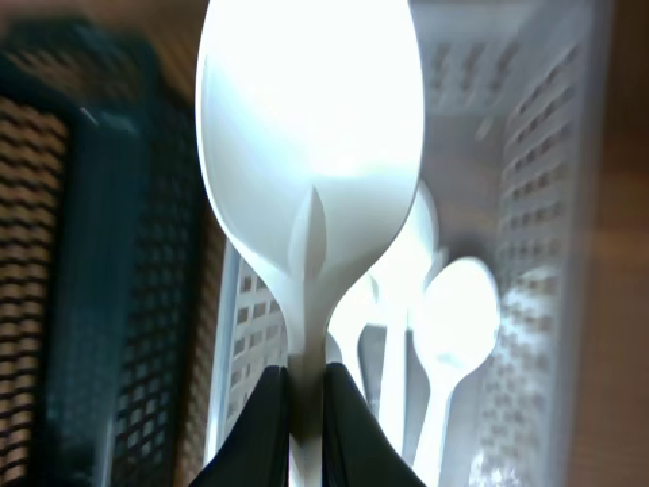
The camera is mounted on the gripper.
(1) What's the camera depth reading for the spot at (633, 280)?
A) 22.2 cm B) 71.9 cm C) 40.0 cm
Solution: A) 22.2 cm
(2) what is distance of the spot at (613, 314) to the camera
A) 10.4 cm B) 4.9 cm C) 22.4 cm
Solution: C) 22.4 cm
(3) Depth to the spot at (142, 414), please.
A) 21.8 cm B) 82.3 cm C) 42.4 cm
Solution: A) 21.8 cm
(4) Compute the norm of the vector from the spot at (611, 440) to the spot at (54, 66).
A) 65.9 cm B) 17.8 cm C) 34.2 cm D) 127.0 cm
Solution: C) 34.2 cm
(5) The spot at (540, 415) or the spot at (245, 417), which one's closer?
A) the spot at (540, 415) B) the spot at (245, 417)
Solution: B) the spot at (245, 417)
(6) Give the 3D distance separating the spot at (613, 314) and the spot at (633, 280).
A) 3.2 cm B) 1.9 cm
Solution: B) 1.9 cm
